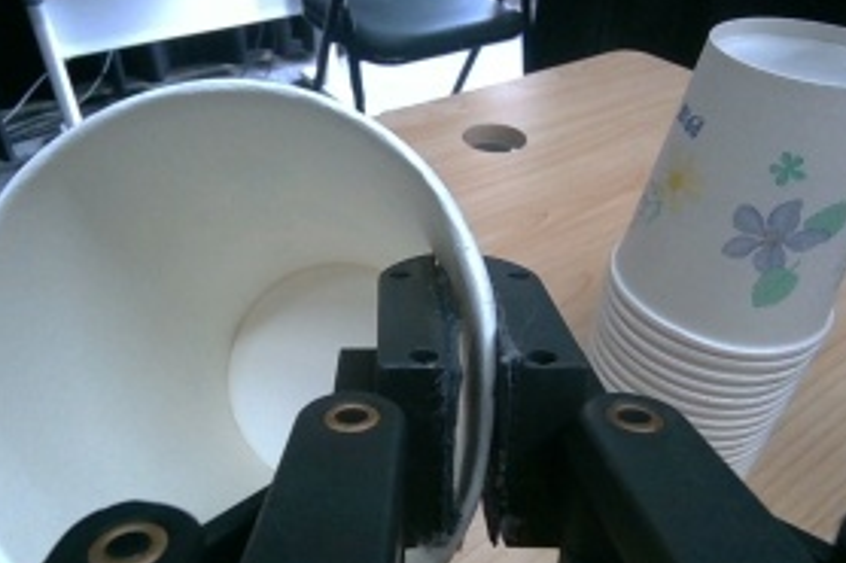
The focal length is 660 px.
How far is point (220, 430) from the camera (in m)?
0.167
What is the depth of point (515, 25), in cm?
132.0
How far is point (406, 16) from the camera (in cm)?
126.3
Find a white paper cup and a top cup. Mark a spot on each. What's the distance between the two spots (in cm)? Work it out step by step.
White paper cup: pixel (196, 229), depth ≈ 14.5 cm
Top cup: pixel (741, 241), depth ≈ 18.2 cm
Offset in the image plane ≈ 14.0 cm
Depth offset = 18.2 - 14.5 = 3.7 cm
Straight-line distance = √(offset in the image plane² + depth offset²) = √(14.0² + 3.7²) = 14.5 cm
